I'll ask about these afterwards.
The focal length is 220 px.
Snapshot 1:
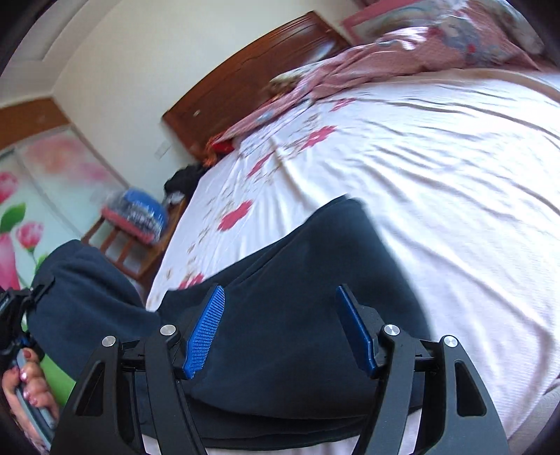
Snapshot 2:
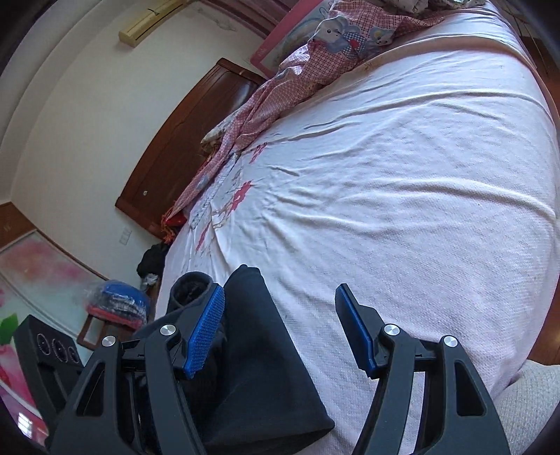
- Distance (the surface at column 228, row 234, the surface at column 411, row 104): 43.2 centimetres
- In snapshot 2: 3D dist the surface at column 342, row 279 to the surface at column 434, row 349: 11.9 centimetres
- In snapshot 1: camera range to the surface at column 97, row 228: 100.7 centimetres
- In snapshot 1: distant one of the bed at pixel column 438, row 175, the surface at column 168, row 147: the surface at column 168, row 147
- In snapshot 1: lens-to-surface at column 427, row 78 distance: 34.4 centimetres
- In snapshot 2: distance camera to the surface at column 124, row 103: 136.2 centimetres
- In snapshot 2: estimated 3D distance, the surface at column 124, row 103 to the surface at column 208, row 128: 96.5 centimetres
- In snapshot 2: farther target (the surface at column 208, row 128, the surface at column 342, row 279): the surface at column 208, row 128
